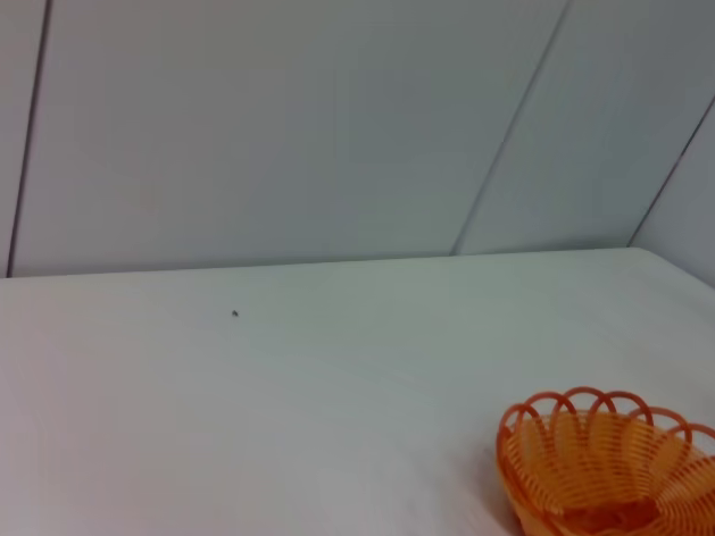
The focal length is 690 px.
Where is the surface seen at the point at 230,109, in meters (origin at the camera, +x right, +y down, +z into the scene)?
(-0.081, -0.101, 0.442)

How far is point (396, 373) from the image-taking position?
0.467m

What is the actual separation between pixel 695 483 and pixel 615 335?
251 millimetres

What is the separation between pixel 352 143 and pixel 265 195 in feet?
0.259

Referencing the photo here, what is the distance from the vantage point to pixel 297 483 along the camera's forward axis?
0.348m

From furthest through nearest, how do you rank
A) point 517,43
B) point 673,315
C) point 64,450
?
point 673,315, point 517,43, point 64,450

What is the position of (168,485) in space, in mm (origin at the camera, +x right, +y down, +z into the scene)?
(-87, 100, 320)

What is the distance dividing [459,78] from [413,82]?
0.164ft

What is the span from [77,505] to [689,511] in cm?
33.0

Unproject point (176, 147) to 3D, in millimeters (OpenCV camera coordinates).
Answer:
(-113, -76, 434)

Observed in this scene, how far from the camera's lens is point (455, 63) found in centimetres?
54.1

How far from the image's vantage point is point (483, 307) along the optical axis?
23.96 inches

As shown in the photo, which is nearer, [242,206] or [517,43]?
[242,206]

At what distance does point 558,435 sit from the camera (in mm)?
406

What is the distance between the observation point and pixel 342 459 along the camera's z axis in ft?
1.229

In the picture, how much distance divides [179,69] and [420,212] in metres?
0.274

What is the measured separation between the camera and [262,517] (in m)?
0.321

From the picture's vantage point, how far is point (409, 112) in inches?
21.31

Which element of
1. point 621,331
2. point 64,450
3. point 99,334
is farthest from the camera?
point 621,331

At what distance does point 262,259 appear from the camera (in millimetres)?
534

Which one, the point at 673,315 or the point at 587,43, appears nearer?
the point at 587,43

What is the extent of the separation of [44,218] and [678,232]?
0.781 metres

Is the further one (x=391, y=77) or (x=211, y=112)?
(x=391, y=77)
